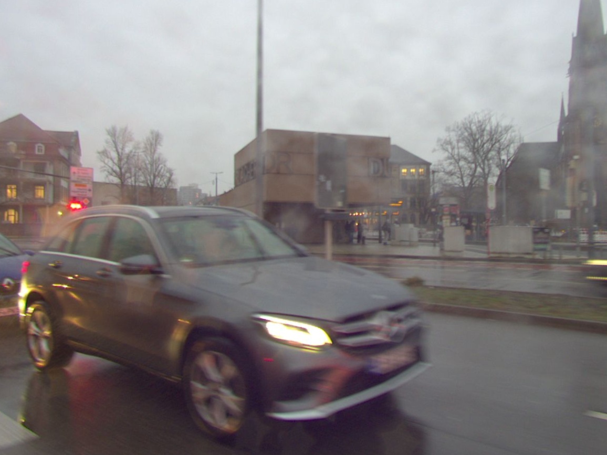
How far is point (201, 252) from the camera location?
17.5 feet

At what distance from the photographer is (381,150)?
1454 inches

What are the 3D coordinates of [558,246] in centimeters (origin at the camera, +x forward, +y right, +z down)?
(2050, 1022, 75)

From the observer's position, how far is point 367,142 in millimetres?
36595

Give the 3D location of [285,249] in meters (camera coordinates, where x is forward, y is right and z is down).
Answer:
(5.24, -0.17, 0.21)

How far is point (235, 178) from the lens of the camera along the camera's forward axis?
4603 centimetres

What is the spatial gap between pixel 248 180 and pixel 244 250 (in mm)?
35538

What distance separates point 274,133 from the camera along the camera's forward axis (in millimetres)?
34651

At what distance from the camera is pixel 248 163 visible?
40.6 m

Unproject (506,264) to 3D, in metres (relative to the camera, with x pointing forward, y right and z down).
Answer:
(21.29, 8.42, 1.48)

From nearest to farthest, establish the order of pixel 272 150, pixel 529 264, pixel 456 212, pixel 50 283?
1. pixel 50 283
2. pixel 529 264
3. pixel 456 212
4. pixel 272 150

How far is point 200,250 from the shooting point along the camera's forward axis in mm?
5294

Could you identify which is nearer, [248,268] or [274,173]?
[248,268]

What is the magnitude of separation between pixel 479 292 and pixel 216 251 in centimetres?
709

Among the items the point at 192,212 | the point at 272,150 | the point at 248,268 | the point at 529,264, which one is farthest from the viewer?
the point at 272,150

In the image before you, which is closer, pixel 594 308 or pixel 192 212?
pixel 192 212

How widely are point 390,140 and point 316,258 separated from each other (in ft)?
110

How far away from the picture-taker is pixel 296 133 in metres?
35.2

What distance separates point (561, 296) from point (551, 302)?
1.17 meters

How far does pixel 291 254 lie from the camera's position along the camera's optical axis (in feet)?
17.2

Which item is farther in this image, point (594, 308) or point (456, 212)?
point (456, 212)

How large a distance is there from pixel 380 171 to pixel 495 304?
95.3 ft

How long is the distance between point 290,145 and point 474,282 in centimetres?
2336
